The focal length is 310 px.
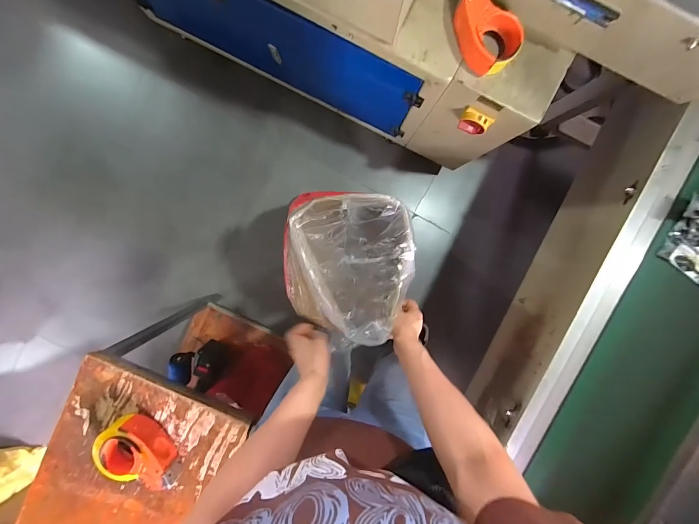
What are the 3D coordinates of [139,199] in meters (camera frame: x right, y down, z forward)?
(-0.923, -0.276, 1.368)

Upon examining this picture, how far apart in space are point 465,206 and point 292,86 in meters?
0.81

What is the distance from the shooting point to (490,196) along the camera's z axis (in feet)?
4.07

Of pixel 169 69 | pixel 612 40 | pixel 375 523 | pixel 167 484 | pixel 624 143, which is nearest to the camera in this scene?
pixel 375 523

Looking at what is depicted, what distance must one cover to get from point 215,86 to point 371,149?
672 mm

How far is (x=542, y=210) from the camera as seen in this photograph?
128.4 cm

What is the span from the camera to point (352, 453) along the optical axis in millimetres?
422

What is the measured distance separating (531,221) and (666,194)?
695 mm

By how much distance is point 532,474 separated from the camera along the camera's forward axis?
2.884ft

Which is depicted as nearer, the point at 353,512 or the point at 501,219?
the point at 353,512

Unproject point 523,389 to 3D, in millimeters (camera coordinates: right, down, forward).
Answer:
(402, 295, 718)

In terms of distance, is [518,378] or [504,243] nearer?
[518,378]

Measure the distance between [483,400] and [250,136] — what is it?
4.094ft

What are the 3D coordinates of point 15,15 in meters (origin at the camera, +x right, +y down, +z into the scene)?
(-1.249, -0.921, 1.162)

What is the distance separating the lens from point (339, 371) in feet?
2.45

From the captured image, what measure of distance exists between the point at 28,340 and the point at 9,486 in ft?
1.92

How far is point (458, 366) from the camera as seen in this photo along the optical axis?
126.4cm

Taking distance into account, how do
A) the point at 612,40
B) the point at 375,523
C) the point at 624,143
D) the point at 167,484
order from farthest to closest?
the point at 624,143 > the point at 167,484 > the point at 612,40 > the point at 375,523

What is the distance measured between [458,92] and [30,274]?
1.72m

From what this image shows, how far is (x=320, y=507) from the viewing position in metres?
0.25

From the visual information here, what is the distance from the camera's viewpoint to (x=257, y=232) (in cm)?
128.6

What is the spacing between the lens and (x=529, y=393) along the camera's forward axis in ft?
2.29

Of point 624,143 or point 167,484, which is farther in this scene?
point 624,143
